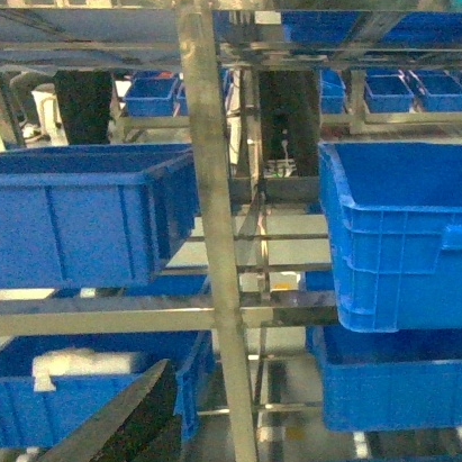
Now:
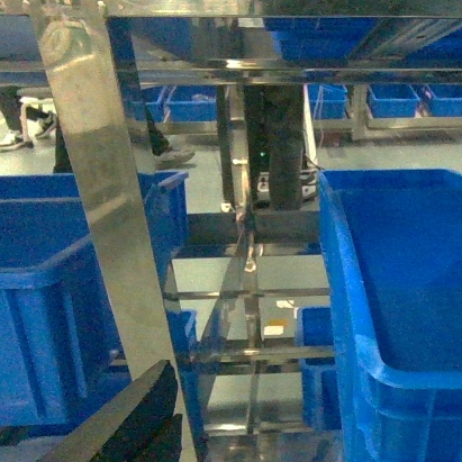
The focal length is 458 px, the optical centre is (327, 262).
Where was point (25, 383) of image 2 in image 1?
[123, 254]
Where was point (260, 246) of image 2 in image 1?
[269, 207]
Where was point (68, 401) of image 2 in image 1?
[148, 269]
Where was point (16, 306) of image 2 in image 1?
[122, 197]
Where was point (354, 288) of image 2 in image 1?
[342, 180]
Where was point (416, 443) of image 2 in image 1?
[374, 249]
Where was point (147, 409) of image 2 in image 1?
on the gripper
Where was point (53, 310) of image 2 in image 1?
[144, 204]
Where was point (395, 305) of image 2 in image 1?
hidden
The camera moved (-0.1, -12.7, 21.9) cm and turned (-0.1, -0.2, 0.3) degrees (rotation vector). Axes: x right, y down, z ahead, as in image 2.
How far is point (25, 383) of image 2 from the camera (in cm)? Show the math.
Match in image 1: (123, 254)
Lens distortion: small
Without the rotation = (123, 254) rotated by (0.1, 0.2, -0.3) degrees = (125, 254)
Parallax in y = 254 - 383 = -129 px
Pixels from centre = 254 - 262 = -8 px
Depth = (focal length × move down - pixels from centre × move ahead) / parallax = (458 × (-12.7) - (-8) × 21.9) / (-129) = (-5816.6 - (-175.2)) / (-129) = -5641.4 / (-129) = 43.7 cm
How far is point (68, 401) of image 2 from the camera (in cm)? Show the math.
Match in image 1: (148, 269)
Lens distortion: small
Without the rotation = (148, 269) rotated by (0.1, 0.2, -0.3) degrees = (150, 269)
Parallax in y = 269 - 401 = -132 px
Pixels from centre = 269 - 262 = 7 px
Depth = (focal length × move down - pixels from centre × move ahead) / parallax = (458 × (-12.7) - 7 × 21.9) / (-132) = (-5816.6 - 153.3) / (-132) = -5969.9 / (-132) = 45.2 cm
